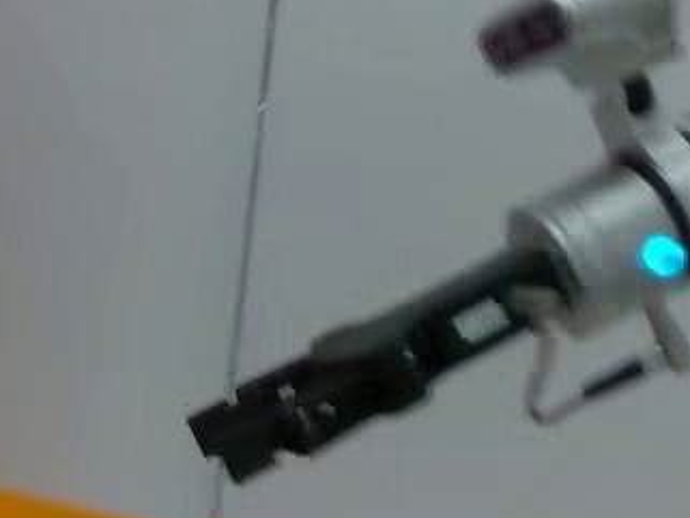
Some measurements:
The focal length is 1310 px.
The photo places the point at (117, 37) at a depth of 762 millimeters.
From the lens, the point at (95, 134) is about 749 millimeters away.
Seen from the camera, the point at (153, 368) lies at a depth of 847 millimeters.
